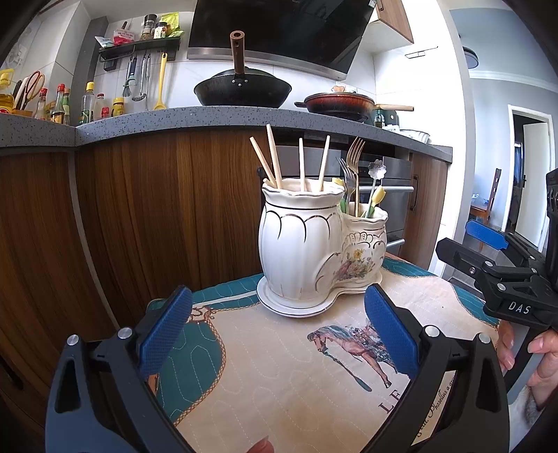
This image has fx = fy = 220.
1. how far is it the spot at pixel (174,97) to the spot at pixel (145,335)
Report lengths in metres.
1.038
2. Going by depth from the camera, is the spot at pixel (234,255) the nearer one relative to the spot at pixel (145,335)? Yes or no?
No.
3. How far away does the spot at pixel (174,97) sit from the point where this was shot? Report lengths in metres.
0.765
